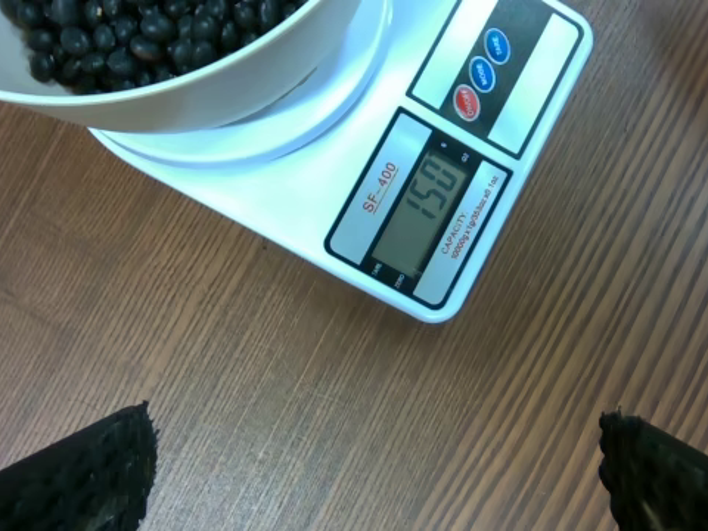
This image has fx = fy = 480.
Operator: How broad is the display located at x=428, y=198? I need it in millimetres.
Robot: ~20mm
